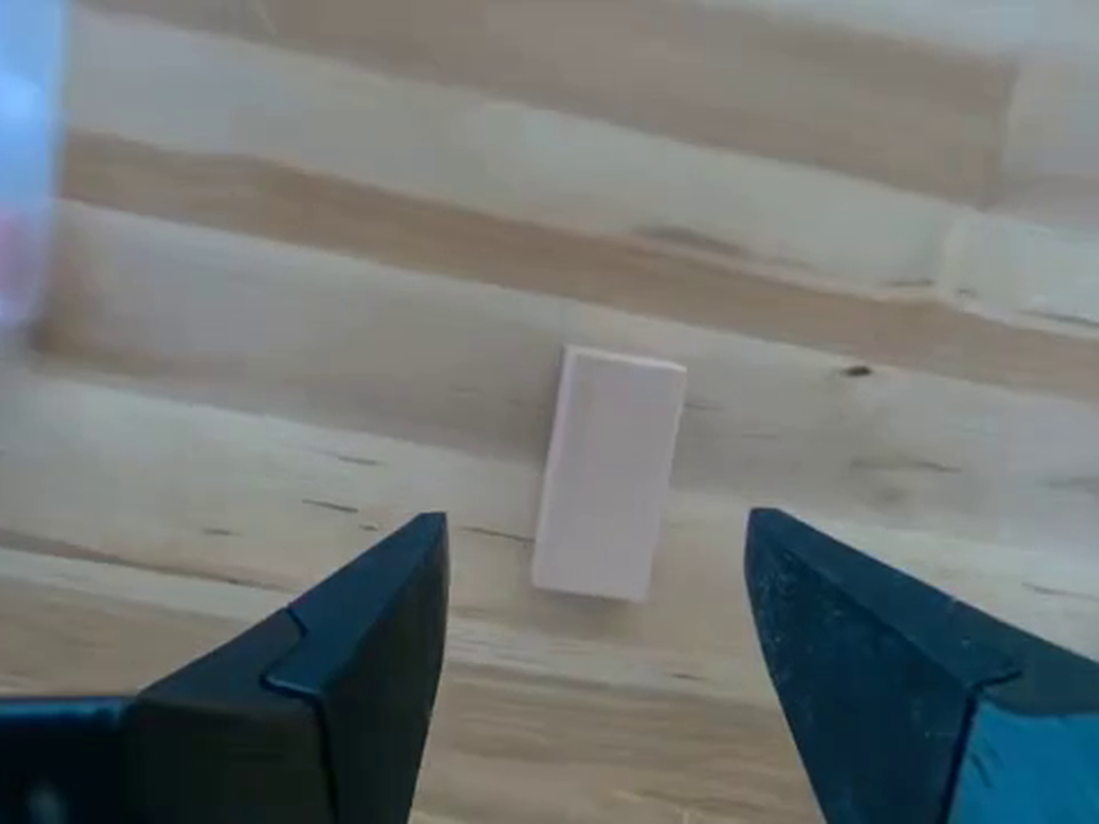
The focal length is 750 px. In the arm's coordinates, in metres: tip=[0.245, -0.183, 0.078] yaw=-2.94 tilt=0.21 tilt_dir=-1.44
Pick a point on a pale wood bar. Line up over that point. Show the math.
Pale wood bar: at (607, 477)
Spot straight below the gripper: (567, 430)
Gap right in the image ≈ 0.011 m
Gap up in the image ≈ -0.013 m
Image right, in the arm's axes = (cos(yaw), sin(yaw)) = (cos(-2.94), sin(-2.94)) = (-0.980, -0.200)
Image up, in the arm's axes = (-sin(yaw), cos(yaw)) = (0.200, -0.980)
Move = gap right × image right + gap up × image up = 0.011 × (-0.980, -0.200) + (-0.013) × (0.200, -0.980) = (-0.013, 0.011) m
Target = tip + move = (0.245, -0.183) + (-0.013, 0.011) = (0.232, -0.172) m
Length of the move = √((-0.013)² + 0.011²) = 0.017 m
Lined up to begin with (within 0.02 m)? 0.017 < 0.02, so yes
